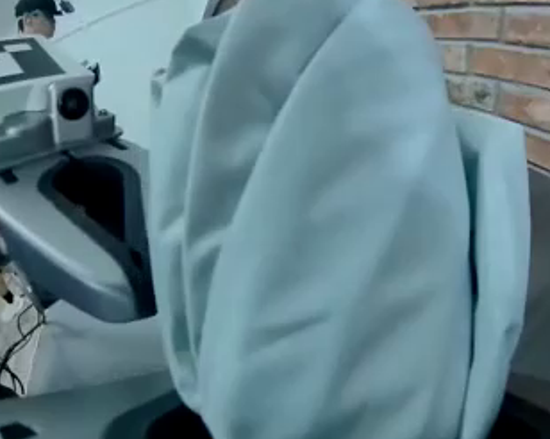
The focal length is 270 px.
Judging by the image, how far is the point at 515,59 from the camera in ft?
0.881

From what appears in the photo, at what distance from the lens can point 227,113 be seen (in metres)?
0.056

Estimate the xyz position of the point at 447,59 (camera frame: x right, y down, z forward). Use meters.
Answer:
(0.303, -0.306, 0.393)

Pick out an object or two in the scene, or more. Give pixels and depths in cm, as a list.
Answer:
- fabric [324,243]: 5.1 cm

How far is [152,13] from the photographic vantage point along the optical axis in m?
3.083

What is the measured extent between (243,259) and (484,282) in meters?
0.055

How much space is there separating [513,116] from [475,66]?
0.362 ft

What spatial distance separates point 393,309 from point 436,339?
1.2cm

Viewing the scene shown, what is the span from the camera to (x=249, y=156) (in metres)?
0.056

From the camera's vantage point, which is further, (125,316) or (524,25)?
(524,25)

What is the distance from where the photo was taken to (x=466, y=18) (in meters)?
0.315

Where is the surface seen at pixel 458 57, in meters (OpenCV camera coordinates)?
(0.310, -0.299, 0.370)

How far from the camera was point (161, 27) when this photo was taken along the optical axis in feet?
10.492

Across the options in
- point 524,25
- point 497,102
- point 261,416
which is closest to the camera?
point 261,416

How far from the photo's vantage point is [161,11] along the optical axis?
3099mm

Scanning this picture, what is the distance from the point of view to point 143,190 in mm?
128

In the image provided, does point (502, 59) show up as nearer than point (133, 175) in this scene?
No

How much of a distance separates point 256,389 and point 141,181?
0.386 ft
